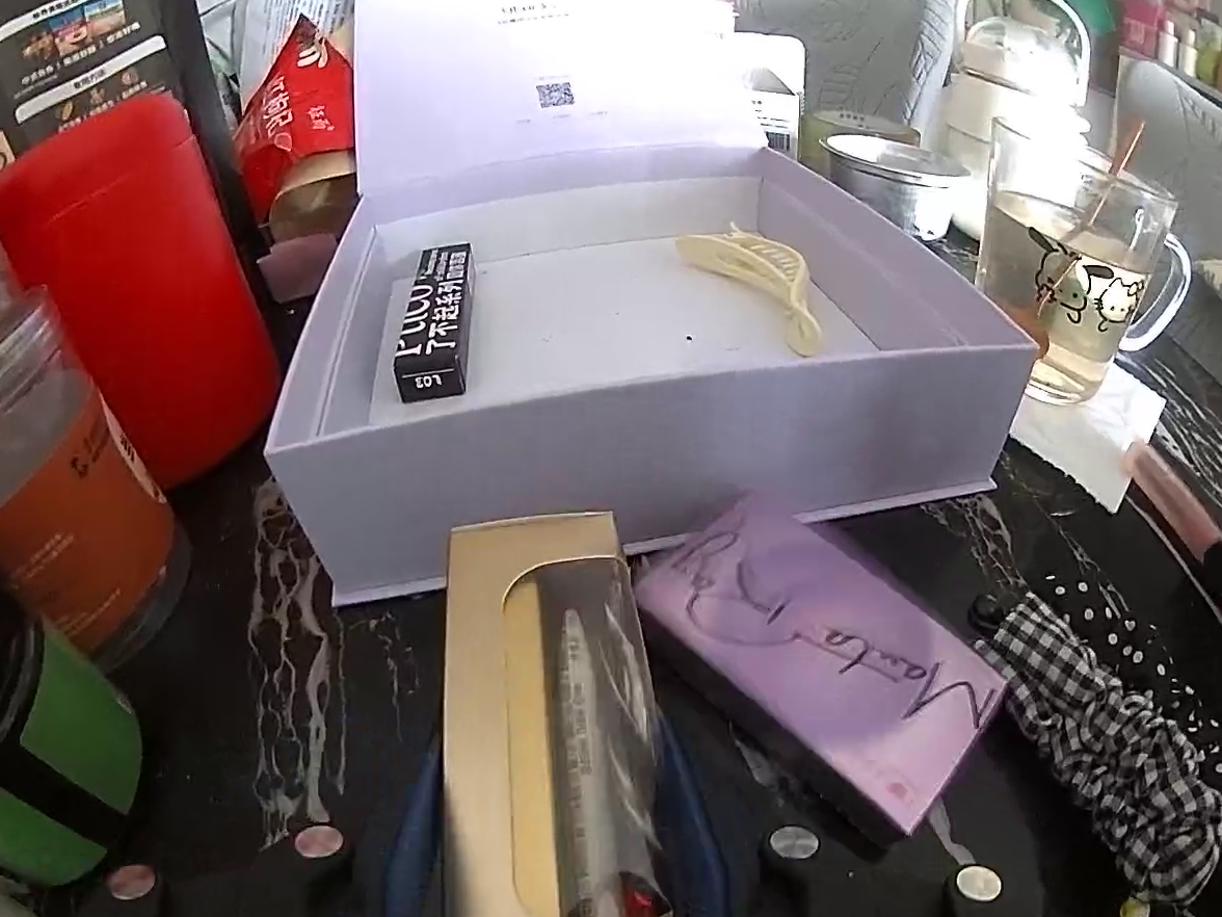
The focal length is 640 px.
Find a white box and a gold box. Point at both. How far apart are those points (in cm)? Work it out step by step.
White box: pixel (635, 384), depth ~ 14.1 cm
Gold box: pixel (549, 707), depth ~ 9.7 cm
Offset across the image ~ 6.6 cm
Depth offset = 14.1 - 9.7 = 4.4 cm
Distance = sqrt(offset across the image**2 + depth offset**2) = sqrt(6.6**2 + 4.4**2) = 7.9 cm
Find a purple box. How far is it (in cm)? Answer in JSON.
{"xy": [854, 688], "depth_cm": 13.1}
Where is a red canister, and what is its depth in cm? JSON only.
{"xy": [110, 219], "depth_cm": 15.5}
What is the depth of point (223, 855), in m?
0.136
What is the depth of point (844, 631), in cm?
14.0
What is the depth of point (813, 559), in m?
0.155
